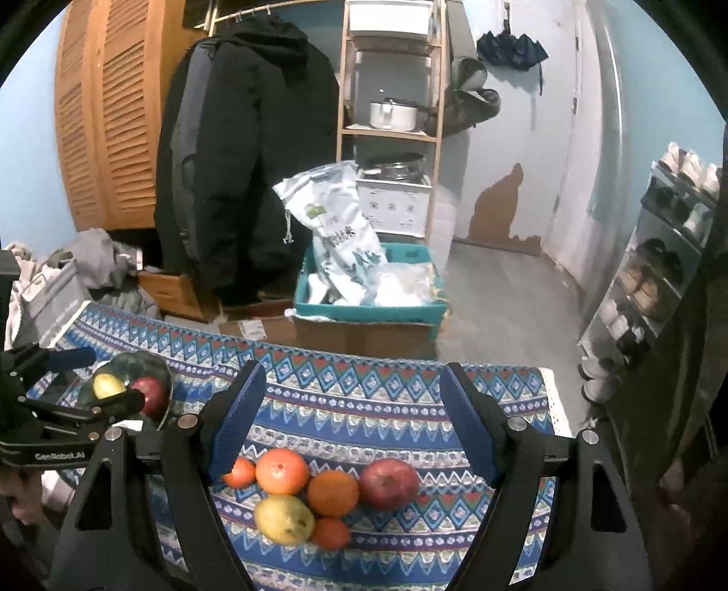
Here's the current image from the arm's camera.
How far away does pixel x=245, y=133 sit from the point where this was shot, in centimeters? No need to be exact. 55 centimeters
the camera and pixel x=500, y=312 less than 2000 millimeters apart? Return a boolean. true
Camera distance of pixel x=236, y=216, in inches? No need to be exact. 26 inches
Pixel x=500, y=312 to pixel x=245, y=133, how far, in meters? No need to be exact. 1.21 meters
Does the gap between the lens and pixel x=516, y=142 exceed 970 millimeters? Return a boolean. true
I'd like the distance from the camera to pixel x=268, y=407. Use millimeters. 395 millimeters
